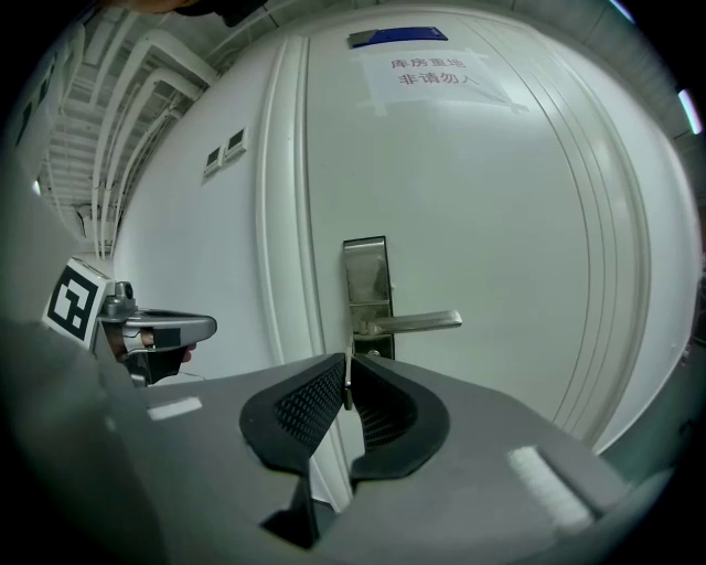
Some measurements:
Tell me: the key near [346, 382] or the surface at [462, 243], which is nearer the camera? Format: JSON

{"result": "key near [346, 382]"}

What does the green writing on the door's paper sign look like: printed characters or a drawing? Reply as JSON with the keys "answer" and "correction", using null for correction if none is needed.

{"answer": "printed characters", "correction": "The writing is red or pinkish, not green."}

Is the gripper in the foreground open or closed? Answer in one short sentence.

The gripper is closed, with its finger tips pinched together on a thin object.

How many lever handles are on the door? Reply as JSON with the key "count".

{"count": 1}

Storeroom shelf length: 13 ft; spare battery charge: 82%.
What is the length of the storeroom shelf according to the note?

13 ft

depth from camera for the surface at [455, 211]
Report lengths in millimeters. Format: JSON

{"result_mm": 221}

